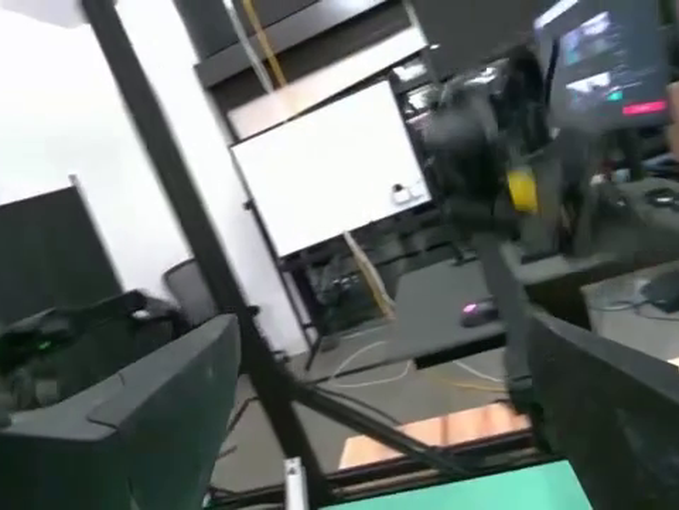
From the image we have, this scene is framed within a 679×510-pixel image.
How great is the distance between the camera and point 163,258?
335.2 cm

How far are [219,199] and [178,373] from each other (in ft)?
11.421

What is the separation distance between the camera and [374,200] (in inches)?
127.03

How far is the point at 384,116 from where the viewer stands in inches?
122.07

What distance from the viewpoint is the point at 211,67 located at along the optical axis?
3.543 meters

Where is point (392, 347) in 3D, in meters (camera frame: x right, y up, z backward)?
(0.122, -0.212, -1.047)

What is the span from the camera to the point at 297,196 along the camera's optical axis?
10.854ft

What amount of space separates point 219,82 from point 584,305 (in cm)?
336.8

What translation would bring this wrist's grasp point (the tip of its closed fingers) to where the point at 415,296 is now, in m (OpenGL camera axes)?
(0.201, -0.099, -1.179)

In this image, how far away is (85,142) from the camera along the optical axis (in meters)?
2.880

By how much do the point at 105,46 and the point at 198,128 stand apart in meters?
2.987

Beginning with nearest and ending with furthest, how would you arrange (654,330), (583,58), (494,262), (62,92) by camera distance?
(494,262)
(583,58)
(654,330)
(62,92)

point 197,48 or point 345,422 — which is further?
point 197,48

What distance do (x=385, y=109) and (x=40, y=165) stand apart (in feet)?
7.020

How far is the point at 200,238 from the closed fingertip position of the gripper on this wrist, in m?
0.553

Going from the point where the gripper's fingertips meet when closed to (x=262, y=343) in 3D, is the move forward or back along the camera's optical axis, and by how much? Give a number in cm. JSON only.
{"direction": "forward", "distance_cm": 54.9}

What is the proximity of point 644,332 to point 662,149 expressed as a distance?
0.892 metres

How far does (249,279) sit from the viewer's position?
353.5 cm

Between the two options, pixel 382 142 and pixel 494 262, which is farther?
pixel 382 142

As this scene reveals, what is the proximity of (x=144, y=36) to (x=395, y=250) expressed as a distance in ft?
7.762

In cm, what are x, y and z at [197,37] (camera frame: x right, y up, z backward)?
(-108.6, 166.2, -350.5)

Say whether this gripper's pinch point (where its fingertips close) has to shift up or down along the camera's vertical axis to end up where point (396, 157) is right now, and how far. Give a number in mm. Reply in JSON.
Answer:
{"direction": "up", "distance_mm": 683}

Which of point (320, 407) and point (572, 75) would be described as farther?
point (572, 75)

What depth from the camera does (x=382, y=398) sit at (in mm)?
2552

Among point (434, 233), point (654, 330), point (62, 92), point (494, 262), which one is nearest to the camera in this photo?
point (494, 262)

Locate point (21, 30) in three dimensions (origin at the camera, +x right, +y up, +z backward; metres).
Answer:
(-1.852, 1.307, -2.678)

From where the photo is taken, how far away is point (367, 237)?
3408 mm
